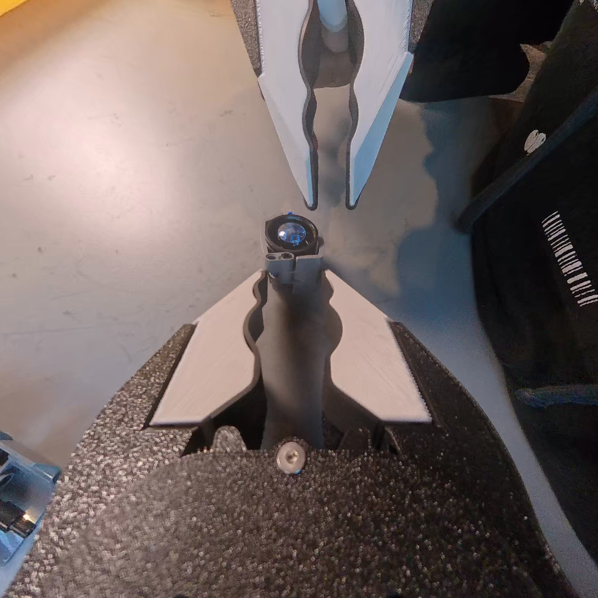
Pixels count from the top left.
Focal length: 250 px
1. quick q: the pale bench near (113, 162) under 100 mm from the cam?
No
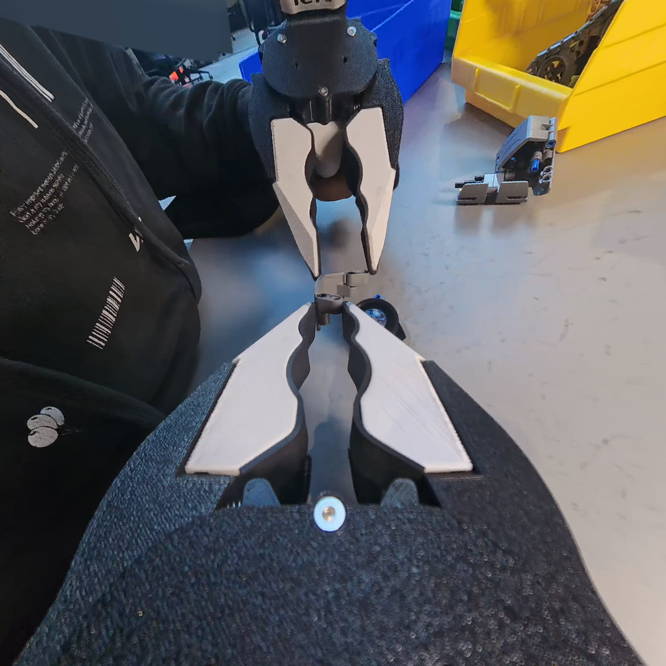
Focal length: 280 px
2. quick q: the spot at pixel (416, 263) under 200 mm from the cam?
No
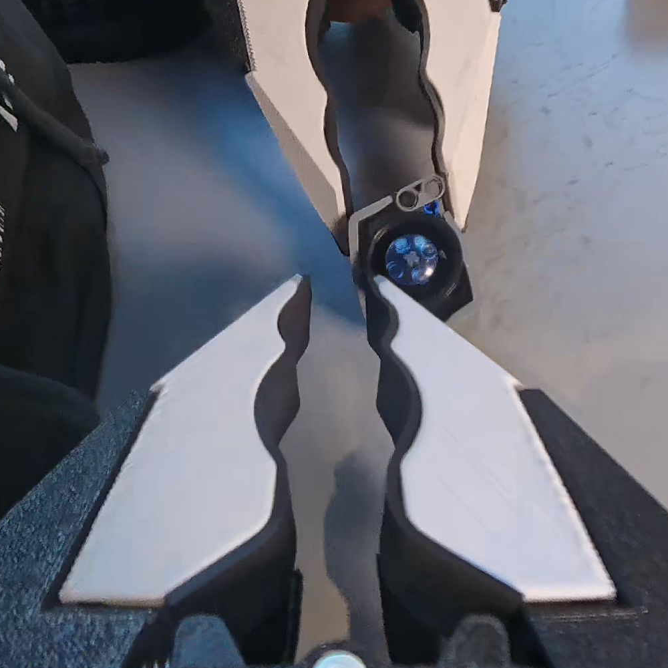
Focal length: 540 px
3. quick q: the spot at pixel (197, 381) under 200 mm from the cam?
Yes
